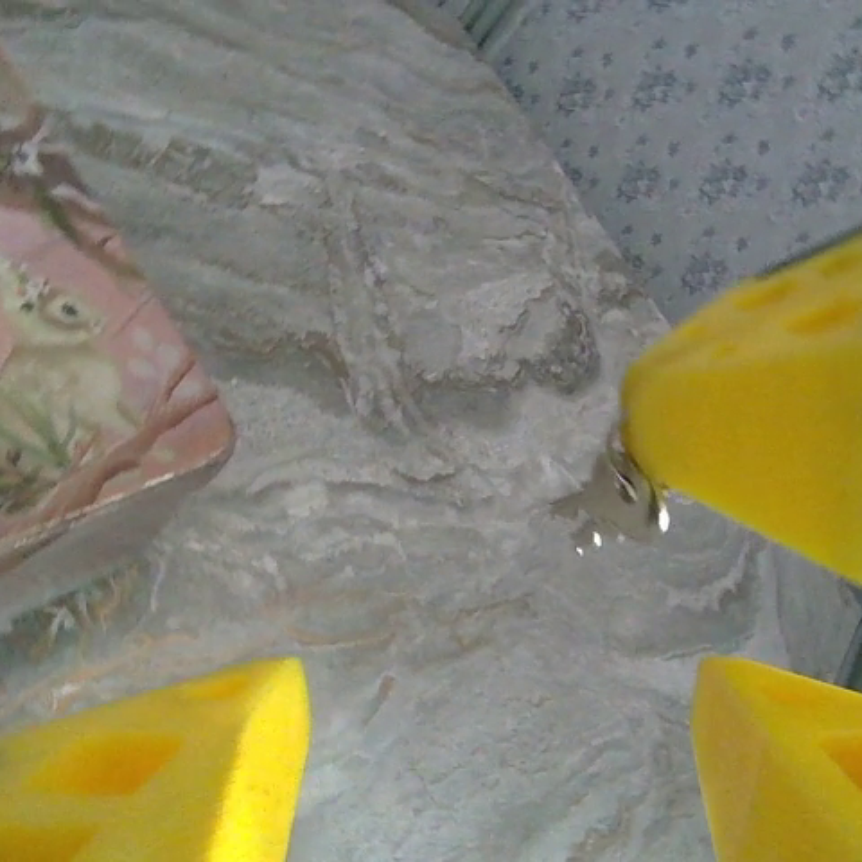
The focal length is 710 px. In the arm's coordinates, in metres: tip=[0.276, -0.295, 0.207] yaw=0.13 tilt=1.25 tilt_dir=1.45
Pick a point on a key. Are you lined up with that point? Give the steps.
Key: at (627, 505)
Spot straight below the gripper: below the picture
Error right in the picture ≈ 0.016 m
Error up in the picture ≈ 0.031 m
Picture right, in the arm's axes = (cos(yaw), sin(yaw)) = (cos(0.13), sin(0.13)) = (0.992, 0.130)
Picture up, in the arm's axes = (-sin(yaw), cos(yaw)) = (-0.130, 0.992)
Move = error right × picture right + error up × picture up = 0.016 × (0.992, 0.130) + 0.031 × (-0.130, 0.992) = (0.012, 0.033) m
Goal = tip + move = (0.276, -0.295) + (0.012, 0.033) = (0.288, -0.262) m
Length of the move = √(0.012² + 0.033²) = 0.035 m
Lined up (within 0.02 m)? 0.035 ≥ 0.02, so no
